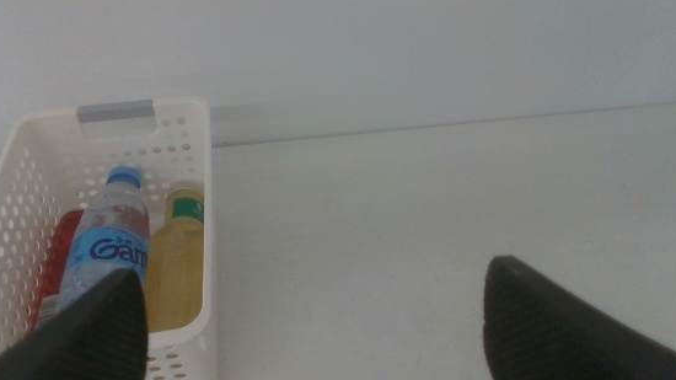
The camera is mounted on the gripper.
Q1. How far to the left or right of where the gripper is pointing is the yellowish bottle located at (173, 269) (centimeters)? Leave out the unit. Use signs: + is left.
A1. 11.4

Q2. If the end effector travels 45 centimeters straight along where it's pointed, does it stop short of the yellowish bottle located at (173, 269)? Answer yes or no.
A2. No.

